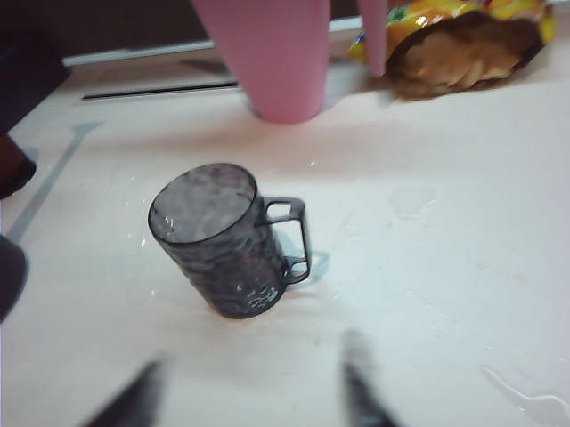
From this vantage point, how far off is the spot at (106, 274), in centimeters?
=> 38.7 centimeters
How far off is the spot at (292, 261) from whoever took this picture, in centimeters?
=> 33.0 centimeters
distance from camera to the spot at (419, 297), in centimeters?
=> 29.3 centimeters
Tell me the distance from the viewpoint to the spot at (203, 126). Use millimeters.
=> 535 millimeters
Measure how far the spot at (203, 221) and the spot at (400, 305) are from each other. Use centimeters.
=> 15.2 centimeters
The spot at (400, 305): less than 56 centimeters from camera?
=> Yes
